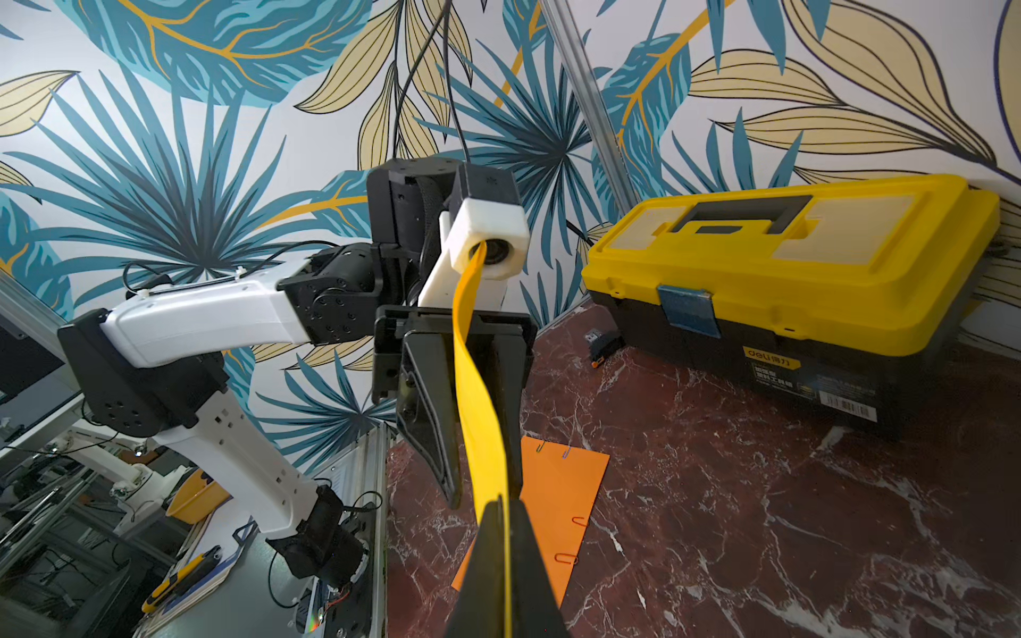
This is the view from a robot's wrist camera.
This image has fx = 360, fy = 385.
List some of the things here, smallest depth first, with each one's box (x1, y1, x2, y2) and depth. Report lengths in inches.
yellow black toolbox: [583, 175, 999, 438], 10.9 in
orange folder: [452, 436, 610, 605], 19.0 in
yellow utility knife: [141, 545, 221, 614], 28.6 in

